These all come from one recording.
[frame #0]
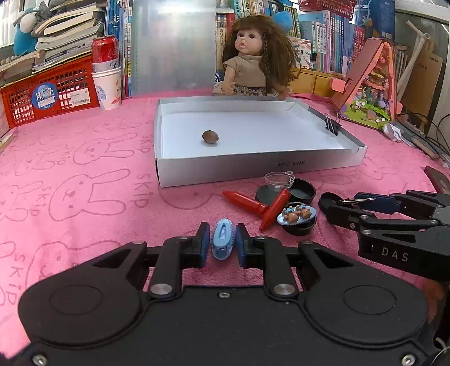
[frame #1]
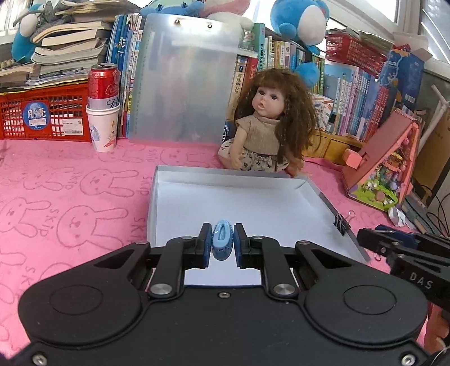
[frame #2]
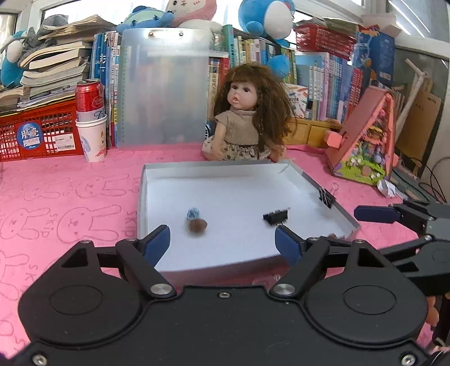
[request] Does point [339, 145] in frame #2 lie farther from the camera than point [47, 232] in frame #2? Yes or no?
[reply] yes
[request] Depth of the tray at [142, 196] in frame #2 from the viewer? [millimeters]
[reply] 285 millimetres
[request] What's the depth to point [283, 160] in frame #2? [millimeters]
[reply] 443 millimetres
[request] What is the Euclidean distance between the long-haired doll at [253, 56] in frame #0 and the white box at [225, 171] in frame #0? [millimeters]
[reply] 351 millimetres
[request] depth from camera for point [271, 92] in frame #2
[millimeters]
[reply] 405 millimetres
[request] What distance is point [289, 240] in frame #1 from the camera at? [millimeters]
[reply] 296 millimetres
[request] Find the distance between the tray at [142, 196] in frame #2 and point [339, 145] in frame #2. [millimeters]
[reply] 472 millimetres
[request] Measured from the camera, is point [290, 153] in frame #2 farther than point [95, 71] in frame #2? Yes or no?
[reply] yes
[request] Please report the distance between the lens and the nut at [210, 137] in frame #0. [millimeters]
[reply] 290 millimetres
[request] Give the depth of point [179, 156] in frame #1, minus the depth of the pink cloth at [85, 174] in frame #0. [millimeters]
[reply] 220 millimetres
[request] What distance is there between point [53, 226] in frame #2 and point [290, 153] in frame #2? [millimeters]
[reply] 576 millimetres
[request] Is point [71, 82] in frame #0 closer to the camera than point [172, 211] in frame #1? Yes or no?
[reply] no
